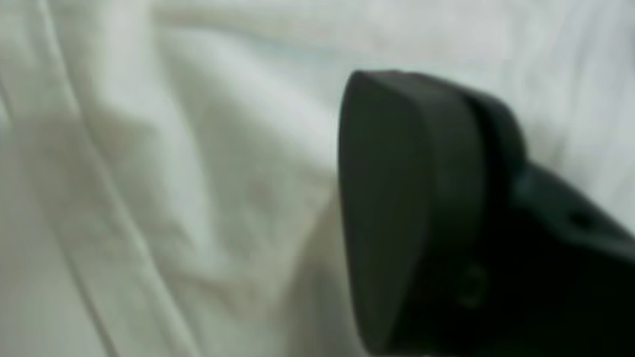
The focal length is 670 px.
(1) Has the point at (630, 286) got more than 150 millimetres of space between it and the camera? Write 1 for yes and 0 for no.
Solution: 0
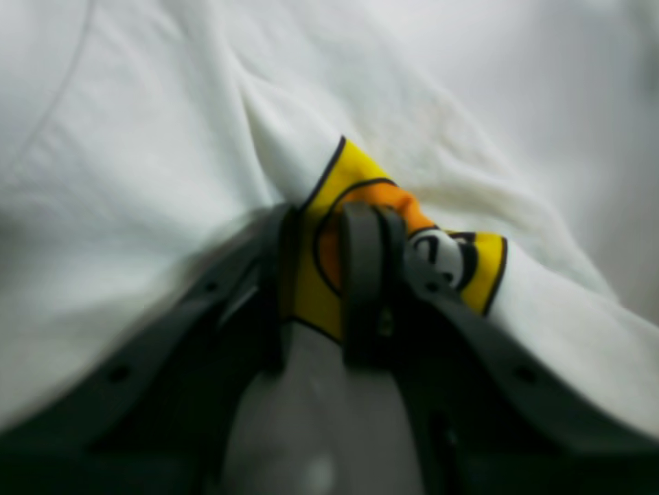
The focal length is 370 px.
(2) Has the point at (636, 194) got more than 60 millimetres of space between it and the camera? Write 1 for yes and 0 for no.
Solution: 1
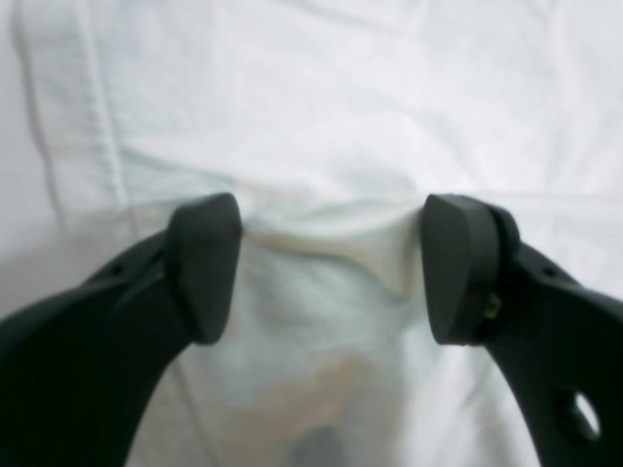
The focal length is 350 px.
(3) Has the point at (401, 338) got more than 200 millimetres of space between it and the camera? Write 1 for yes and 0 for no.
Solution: 0
